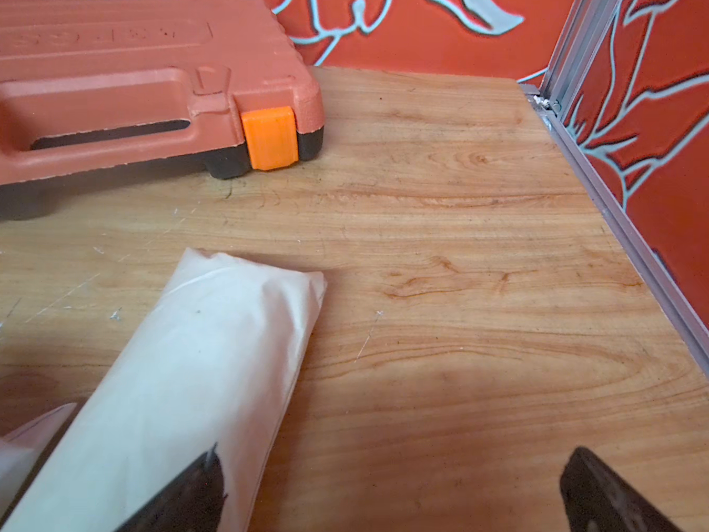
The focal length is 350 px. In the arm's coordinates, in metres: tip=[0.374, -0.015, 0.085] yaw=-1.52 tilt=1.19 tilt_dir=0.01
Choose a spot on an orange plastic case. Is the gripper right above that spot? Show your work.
Orange plastic case: pixel (82, 79)
Where the gripper would land: (378, 516)
Offset right in the picture ≈ -0.196 m
Offset up in the picture ≈ 0.197 m
Picture right, in the arm's axes = (cos(yaw), sin(yaw)) = (cos(-1.52), sin(-1.52)) = (0.051, -0.999)
Picture up, in the arm's axes = (-sin(yaw), cos(yaw)) = (0.999, 0.051)
Move = offset right × picture right + offset up × picture up = -0.196 × (0.051, -0.999) + 0.197 × (0.999, 0.051) = (0.187, 0.206) m
Target = tip + move = (0.374, -0.015) + (0.187, 0.206) = (0.561, 0.191) m
Distance to move = √(0.187² + 0.206²) = 0.278 m
Lined up (within 0.02 m)? 0.278 ≥ 0.02, so no
